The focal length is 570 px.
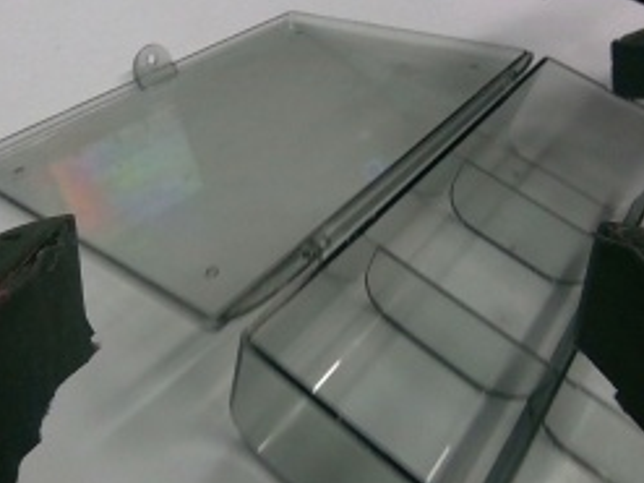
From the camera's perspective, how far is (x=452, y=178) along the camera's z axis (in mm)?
230

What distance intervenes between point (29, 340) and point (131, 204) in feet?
0.393

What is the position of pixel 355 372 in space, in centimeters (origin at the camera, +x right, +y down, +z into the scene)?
(0.9, 3.7, 16.4)

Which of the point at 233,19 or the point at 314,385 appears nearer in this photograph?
the point at 314,385

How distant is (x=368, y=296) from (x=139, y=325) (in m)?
0.071

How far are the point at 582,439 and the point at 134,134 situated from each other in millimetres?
180

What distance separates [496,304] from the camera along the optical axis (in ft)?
0.637

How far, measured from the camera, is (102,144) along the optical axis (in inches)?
7.97

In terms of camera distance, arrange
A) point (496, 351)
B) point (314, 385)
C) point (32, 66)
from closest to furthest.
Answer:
point (314, 385), point (496, 351), point (32, 66)

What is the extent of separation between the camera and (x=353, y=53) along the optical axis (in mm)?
284

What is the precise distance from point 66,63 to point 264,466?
0.601ft

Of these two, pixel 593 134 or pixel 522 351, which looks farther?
pixel 593 134

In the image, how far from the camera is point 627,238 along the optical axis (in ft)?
0.290

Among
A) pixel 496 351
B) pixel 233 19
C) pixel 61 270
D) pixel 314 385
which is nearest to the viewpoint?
pixel 61 270

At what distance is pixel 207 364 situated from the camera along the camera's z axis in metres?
0.157

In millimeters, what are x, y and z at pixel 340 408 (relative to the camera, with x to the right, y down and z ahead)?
(5, 46, 156)

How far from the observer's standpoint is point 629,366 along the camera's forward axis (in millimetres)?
87

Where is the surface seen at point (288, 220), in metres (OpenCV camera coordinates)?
(-0.012, -0.007, 0.199)

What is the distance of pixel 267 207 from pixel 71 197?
67 millimetres

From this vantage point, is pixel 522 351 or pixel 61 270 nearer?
pixel 61 270

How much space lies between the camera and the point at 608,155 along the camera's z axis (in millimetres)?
237

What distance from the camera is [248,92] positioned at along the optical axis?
0.799 feet

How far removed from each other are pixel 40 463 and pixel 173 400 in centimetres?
3.4
